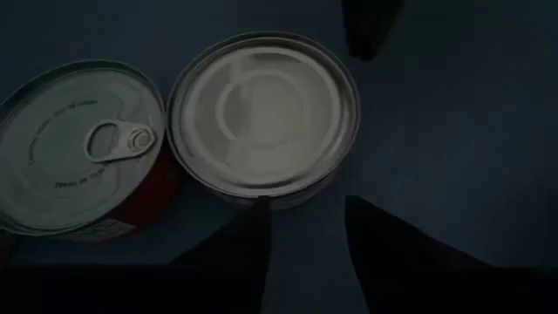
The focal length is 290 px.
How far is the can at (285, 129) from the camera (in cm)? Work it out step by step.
Actual size ≈ 8.3 cm
Edges: (184, 69), (340, 162)
Size in the image = √((340 − 184)² + (162 − 69)²) = 182 px
Distance = focal length × actual size / size in the image = 290 × 8.3 / 182 = 13.2 cm
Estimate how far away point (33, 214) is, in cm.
11.3
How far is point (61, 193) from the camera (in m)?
0.12
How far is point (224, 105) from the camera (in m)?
0.13
